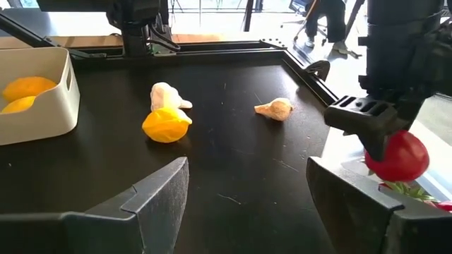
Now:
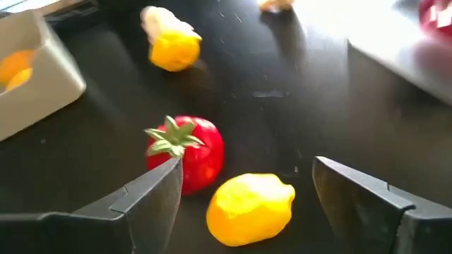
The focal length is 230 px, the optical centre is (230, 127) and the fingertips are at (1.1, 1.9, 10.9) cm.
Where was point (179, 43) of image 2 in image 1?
[169, 123]
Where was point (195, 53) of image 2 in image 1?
[181, 134]
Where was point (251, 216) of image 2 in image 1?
out of view
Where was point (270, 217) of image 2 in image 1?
out of view
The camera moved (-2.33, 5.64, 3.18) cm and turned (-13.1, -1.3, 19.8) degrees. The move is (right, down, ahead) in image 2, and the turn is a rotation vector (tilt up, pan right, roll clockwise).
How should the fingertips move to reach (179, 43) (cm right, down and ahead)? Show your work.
In image 1: (169, 123)
Lens distortion: small
Corrected for the turn = (169, 123) rotated by (13.1, 1.3, -19.8) degrees = (166, 91)
Disparity in y = 91 - 43 = 48 px
Pixels from centre = 91 - 127 = -36 px
Depth = (focal length · move down - pixels from centre · move ahead) / disparity = (230 · 5.64 - (-36) · 3.18) / 48 = (1297.2 - (-114.48)) / 48 = 1411.68 / 48 = 29.4 cm
Right of the camera = (x - centre x) · depth / focal length = (179 - 230) · 29.4 / 230 = -6.5 cm
Down from the camera = (y - centre y) · depth / focal length = (43 - 127) · 29.4 / 230 = -10.7 cm
From the fingertips = (right, down, depth) - fingertips = (-6.5, -10.7, 29.4) - (1.1, 1.9, 10.9) = (-7.6, -12.6, 18.5) cm
Is that point where the fingertips would close? no
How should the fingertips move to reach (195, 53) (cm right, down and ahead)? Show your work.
In image 1: (181, 134)
Lens distortion: small
Corrected for the turn = (181, 134) rotated by (13.1, 1.3, -19.8) degrees = (182, 98)
Disparity in y = 98 - 53 = 45 px
Pixels from centre = 98 - 127 = -29 px
Depth = (focal length · move down - pixels from centre · move ahead) / disparity = (230 · 5.64 - (-29) · 3.18) / 45 = (1297.2 - (-92.22)) / 45 = 1389.42 / 45 = 30.9 cm
Right of the camera = (x - centre x) · depth / focal length = (195 - 230) · 30.9 / 230 = -4.7 cm
Down from the camera = (y - centre y) · depth / focal length = (53 - 127) · 30.9 / 230 = -9.9 cm
From the fingertips = (right, down, depth) - fingertips = (-4.7, -9.9, 30.9) - (1.1, 1.9, 10.9) = (-5.8, -11.8, 20.0) cm
Is that point where the fingertips would close? no
